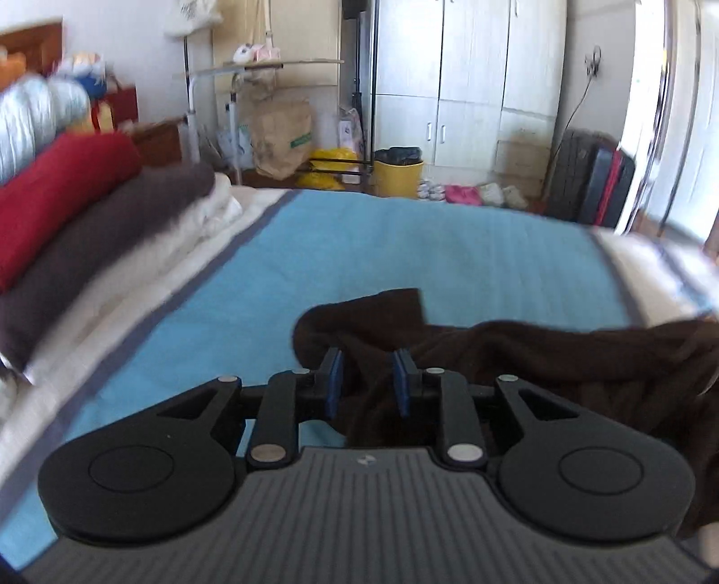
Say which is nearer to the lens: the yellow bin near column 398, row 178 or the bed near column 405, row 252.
The bed
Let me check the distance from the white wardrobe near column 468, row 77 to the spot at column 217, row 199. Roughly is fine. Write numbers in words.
One hundred fifty-four centimetres
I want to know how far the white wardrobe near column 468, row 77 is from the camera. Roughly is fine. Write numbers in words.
One hundred forty-three centimetres
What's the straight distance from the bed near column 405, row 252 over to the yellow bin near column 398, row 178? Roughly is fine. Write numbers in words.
One hundred nine centimetres
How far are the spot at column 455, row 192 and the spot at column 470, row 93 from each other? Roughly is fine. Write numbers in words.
Fifty-four centimetres
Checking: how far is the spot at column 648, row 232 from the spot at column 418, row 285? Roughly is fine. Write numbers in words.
Two hundred twenty-eight centimetres
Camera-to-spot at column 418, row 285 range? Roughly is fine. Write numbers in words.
Thirty-six centimetres
